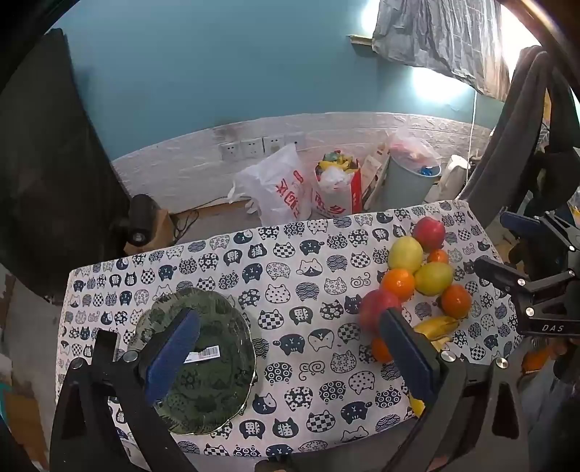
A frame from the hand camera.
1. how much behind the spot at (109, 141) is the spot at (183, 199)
12.8 inches
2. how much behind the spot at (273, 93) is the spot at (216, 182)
10.1 inches
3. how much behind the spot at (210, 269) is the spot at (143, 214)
14.6 inches
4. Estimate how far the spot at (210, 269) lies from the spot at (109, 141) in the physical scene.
30.1 inches
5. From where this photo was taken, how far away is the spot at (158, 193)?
34.4 inches
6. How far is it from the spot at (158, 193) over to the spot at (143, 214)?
5.7 inches
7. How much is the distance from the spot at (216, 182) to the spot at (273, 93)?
17.5 inches
